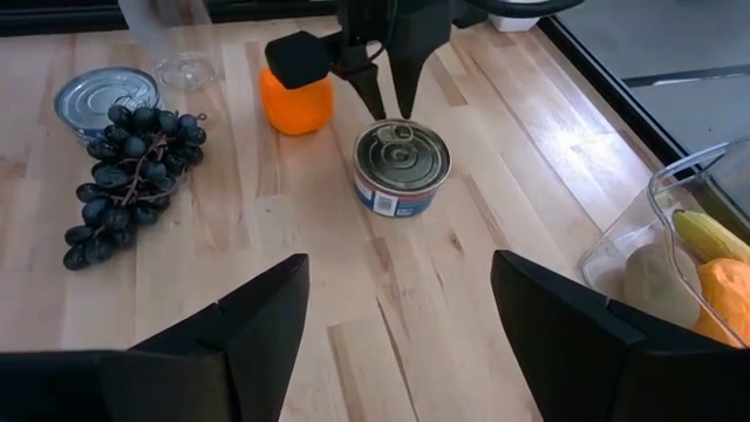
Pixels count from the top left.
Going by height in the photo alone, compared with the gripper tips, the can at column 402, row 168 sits higher.
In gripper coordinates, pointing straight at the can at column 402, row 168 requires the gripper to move down.
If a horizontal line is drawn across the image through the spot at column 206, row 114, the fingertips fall below it.
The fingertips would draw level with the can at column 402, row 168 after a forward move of 8 inches.
